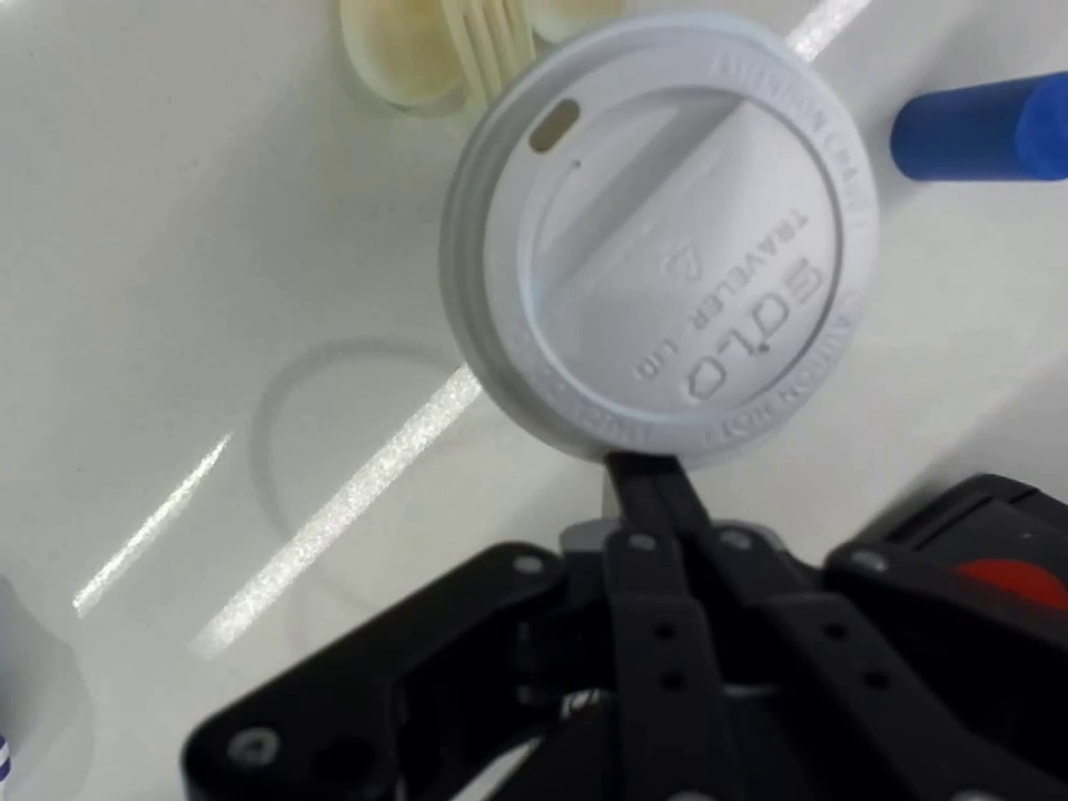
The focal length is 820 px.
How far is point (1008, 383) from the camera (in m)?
0.315
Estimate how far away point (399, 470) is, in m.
0.292
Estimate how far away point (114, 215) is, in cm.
25.7
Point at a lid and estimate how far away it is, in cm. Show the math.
Pixel: (689, 240)
Opposite edges: (441, 237), (878, 237)
Span in the image = 878 - 441 = 437 px
Real span ~ 8.2 cm
Distance = focal length * real span / span in the image = 820 * 8.2 / 437 = 15.4 cm
